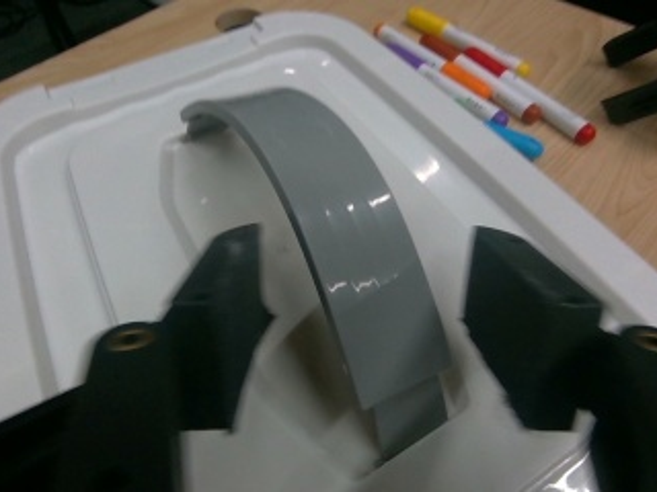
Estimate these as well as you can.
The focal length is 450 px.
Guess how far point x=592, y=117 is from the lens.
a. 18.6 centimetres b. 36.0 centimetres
b.

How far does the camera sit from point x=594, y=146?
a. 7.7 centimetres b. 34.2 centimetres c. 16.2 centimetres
b.

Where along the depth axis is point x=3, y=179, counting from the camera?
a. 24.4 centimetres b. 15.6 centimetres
b.

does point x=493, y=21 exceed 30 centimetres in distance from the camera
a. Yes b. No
a.

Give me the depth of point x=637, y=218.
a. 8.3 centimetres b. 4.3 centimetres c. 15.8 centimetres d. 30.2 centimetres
d.

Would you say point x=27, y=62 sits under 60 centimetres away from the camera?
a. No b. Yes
a.

